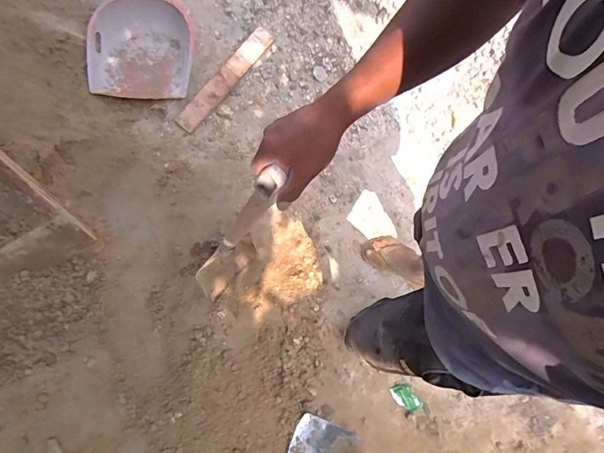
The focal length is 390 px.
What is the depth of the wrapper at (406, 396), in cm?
127.3
